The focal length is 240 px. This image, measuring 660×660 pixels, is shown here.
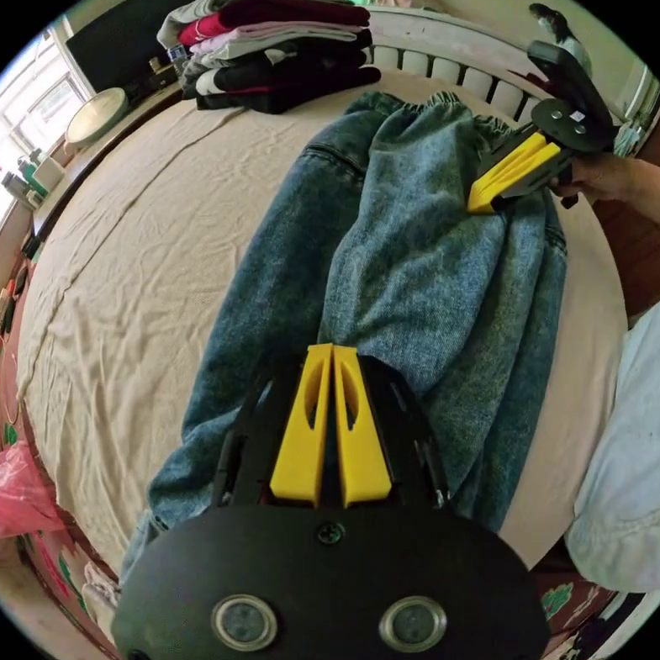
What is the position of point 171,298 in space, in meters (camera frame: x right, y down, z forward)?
(-0.202, -0.044, 0.261)

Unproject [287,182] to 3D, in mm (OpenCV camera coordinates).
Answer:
(-47, -163, 233)

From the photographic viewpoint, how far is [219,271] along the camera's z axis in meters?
0.267

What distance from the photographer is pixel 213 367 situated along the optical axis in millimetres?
193

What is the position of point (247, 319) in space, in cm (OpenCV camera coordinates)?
(-7.2, -1.0, 19.9)

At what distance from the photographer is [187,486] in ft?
0.501

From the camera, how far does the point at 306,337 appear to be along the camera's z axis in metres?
0.203

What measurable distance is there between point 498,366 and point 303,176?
10.45 inches

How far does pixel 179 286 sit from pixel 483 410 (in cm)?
35.4

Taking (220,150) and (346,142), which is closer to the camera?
(346,142)

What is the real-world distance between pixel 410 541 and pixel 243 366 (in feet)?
0.596

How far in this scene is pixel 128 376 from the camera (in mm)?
233

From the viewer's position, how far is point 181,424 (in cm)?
21.3

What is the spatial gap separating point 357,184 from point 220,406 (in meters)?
0.275

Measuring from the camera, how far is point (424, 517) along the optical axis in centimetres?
4.5

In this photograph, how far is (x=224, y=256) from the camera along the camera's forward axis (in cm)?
27.3

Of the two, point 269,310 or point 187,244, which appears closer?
point 269,310

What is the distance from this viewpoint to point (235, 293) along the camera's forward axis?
0.676 feet

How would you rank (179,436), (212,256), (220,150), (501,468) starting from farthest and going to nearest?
(220,150) → (212,256) → (179,436) → (501,468)

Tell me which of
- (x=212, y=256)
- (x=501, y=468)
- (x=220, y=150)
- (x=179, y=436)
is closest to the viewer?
(x=501, y=468)

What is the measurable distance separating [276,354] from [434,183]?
0.221m

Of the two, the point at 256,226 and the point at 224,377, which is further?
the point at 256,226

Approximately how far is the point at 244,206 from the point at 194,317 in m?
0.170
